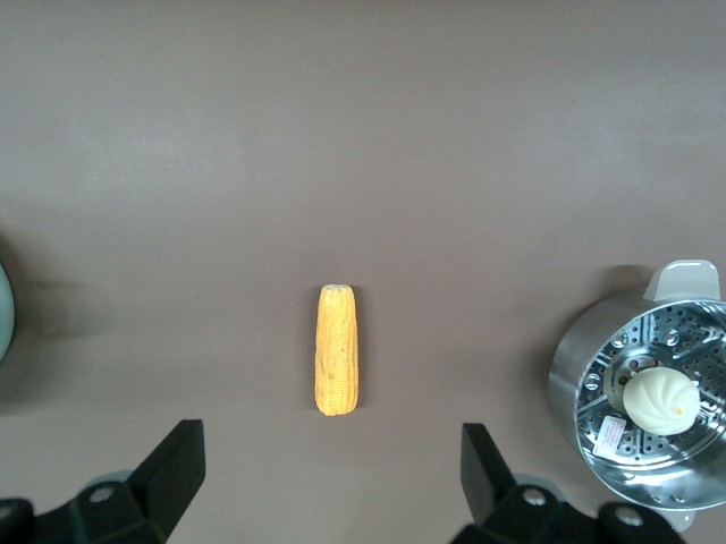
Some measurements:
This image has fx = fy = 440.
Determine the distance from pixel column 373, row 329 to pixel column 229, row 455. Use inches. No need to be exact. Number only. 10
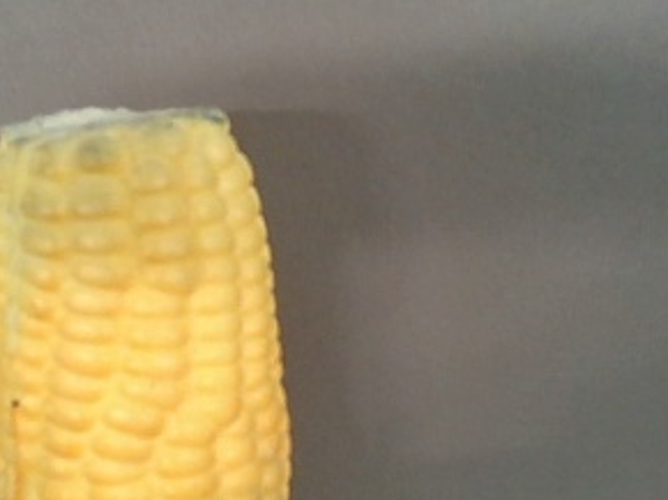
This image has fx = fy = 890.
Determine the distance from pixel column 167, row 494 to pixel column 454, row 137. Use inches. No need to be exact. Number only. 3
